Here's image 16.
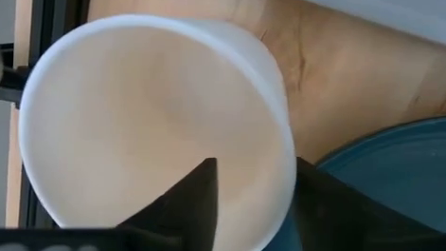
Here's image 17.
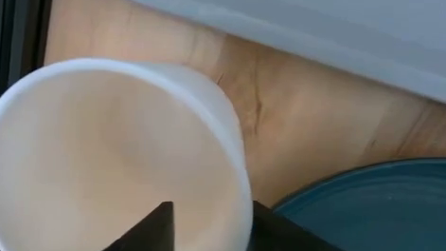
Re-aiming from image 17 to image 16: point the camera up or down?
Down
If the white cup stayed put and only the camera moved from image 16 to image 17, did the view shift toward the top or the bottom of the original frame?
The top
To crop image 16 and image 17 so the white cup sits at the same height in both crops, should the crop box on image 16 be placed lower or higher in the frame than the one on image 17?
Higher
